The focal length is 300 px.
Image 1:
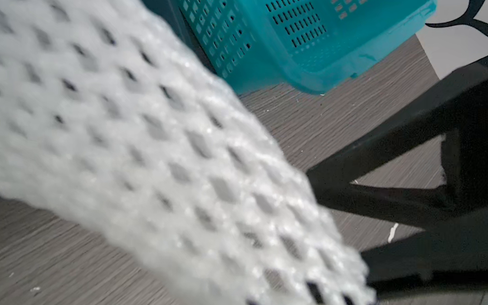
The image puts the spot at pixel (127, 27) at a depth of 6.1 cm.
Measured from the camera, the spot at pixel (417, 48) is 50.5 cm away.
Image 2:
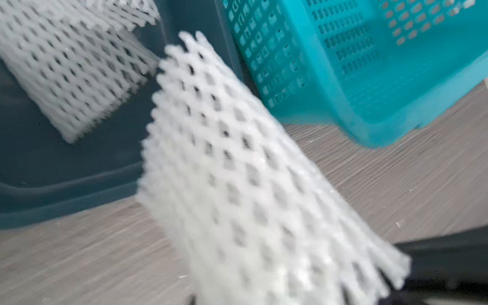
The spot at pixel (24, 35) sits 16.1 cm from the camera.
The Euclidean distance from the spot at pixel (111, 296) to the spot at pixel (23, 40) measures 14.7 cm.
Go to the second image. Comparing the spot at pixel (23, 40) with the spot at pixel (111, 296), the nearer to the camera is the spot at pixel (23, 40).
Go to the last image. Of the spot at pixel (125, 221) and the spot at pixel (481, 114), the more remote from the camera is the spot at pixel (481, 114).
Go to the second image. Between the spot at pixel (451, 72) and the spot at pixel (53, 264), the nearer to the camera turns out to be the spot at pixel (53, 264).
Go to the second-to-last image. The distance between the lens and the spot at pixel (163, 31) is 6.5 cm.
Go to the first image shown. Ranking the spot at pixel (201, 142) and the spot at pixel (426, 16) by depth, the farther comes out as the spot at pixel (426, 16).
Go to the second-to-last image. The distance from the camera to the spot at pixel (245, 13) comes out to 17.0 cm.
